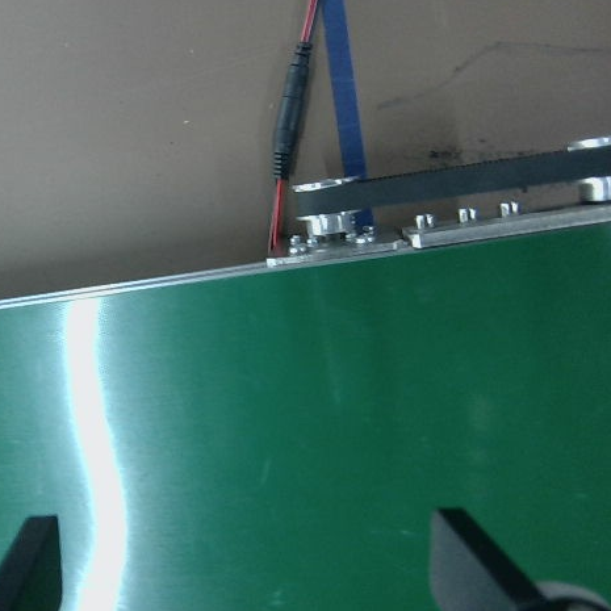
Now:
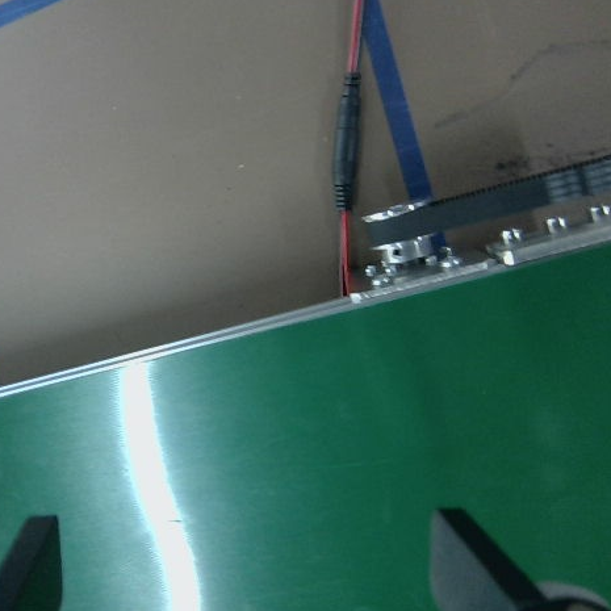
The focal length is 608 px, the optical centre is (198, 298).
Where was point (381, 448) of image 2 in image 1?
[278, 409]
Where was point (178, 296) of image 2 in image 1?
[110, 244]
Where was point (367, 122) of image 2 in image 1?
[313, 94]
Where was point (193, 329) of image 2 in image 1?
[122, 278]
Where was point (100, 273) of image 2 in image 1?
[36, 212]
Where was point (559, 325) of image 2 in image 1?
[455, 310]
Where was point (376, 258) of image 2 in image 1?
[302, 228]
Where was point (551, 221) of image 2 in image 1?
[462, 211]
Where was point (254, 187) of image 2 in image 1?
[197, 144]
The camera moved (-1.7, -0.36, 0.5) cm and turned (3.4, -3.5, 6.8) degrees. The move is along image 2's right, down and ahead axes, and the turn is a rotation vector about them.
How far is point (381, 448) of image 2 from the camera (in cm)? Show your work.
In image 1: (278, 409)
Lens distortion: small
Corrected for the turn = (278, 409) rotated by (-3.4, 3.5, -6.8) degrees = (332, 435)
Disparity in x = 332 − 381 = -49 px
Pixels from centre = 332 − 198 = 134 px
Depth = (focal length × move right − pixels from centre × move ahead) ÷ disparity = (608 × (-1.7) − 134 × 0.5) ÷ (-49) = (-1033.6 − 67) ÷ (-49) = -1100.6 ÷ (-49) = 22.5 cm
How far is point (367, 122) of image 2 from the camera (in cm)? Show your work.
In image 1: (313, 94)
Lens distortion: small
Corrected for the turn = (313, 94) rotated by (-3.4, 3.5, -6.8) degrees = (327, 117)
Disparity in x = 327 − 367 = -40 px
Pixels from centre = 327 − 198 = 129 px
Depth = (focal length × move right − pixels from centre × move ahead) ÷ disparity = (608 × (-1.7) − 129 × 0.5) ÷ (-40) = (-1033.6 − 64.5) ÷ (-40) = -1098.1 ÷ (-40) = 27.5 cm
